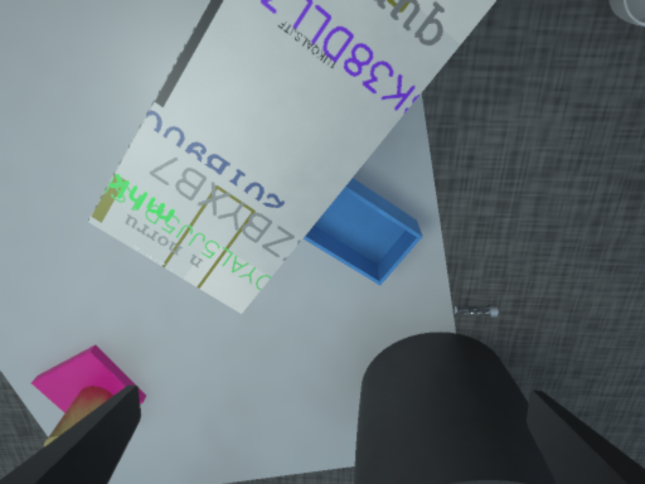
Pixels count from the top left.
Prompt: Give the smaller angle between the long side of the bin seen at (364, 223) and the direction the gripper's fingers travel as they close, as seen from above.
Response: 34 degrees.

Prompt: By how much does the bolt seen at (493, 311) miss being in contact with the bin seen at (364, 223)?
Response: 64 millimeters.

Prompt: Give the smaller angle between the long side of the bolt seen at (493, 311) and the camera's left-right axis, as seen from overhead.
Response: 0 degrees.

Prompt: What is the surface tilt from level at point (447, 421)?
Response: 87 degrees.

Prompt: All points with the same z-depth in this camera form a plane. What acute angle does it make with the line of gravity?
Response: 63 degrees.

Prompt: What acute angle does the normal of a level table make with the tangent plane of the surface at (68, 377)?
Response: 90 degrees.

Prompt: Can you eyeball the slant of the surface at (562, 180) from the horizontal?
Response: 0 degrees.

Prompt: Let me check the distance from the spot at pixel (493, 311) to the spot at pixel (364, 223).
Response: 113 millimeters.

